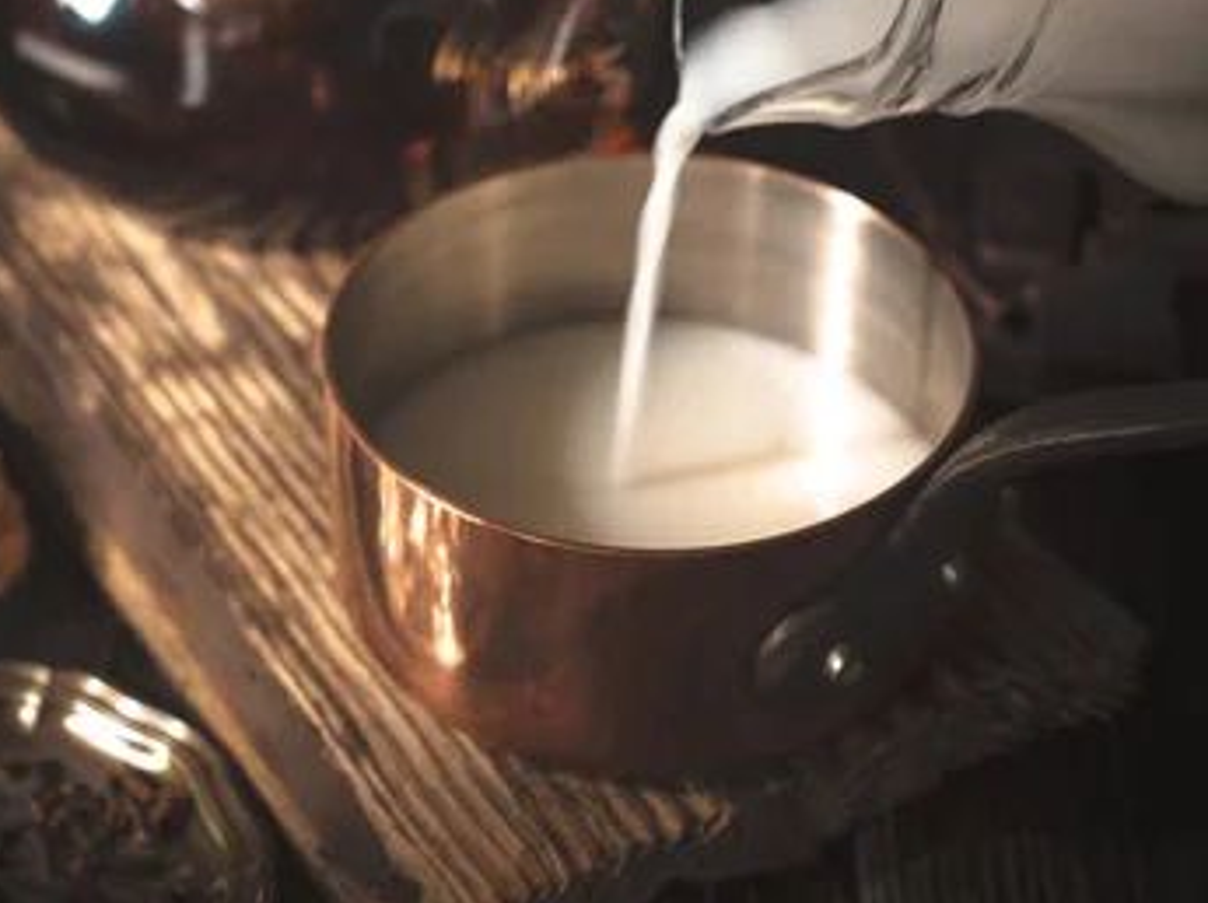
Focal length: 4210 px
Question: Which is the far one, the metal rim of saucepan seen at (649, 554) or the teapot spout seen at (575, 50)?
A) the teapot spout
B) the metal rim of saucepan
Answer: A

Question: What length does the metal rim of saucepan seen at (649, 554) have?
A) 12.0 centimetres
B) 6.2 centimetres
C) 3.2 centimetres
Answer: A

